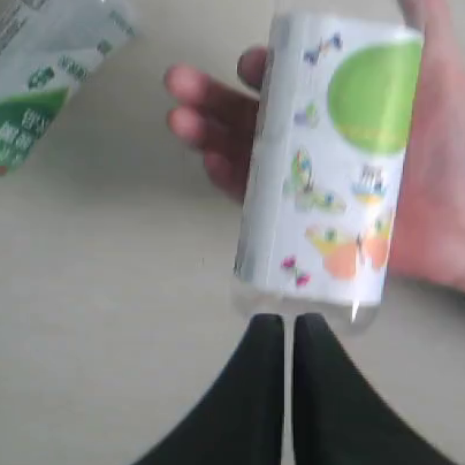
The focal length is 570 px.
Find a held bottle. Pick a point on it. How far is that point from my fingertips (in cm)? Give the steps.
Where the fingertips would meet: pixel (283, 348), depth ≈ 12.0 cm
Held bottle: pixel (334, 140), depth ≈ 18.4 cm
Forward = object depth - fingertip depth = 18.4 - 12.0 = 6.4 cm
Right of the fingertips ≈ 1.6 cm
Down from the fingertips ≈ -5.0 cm
Total distance = sqrt(forward^2 + right^2 + down^2) = sqrt(6.4^2 + 1.6^2 + (-5.0)^2) = 8.3 cm
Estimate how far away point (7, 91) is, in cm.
31.2
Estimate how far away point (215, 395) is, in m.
0.084
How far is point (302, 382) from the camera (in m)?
0.095
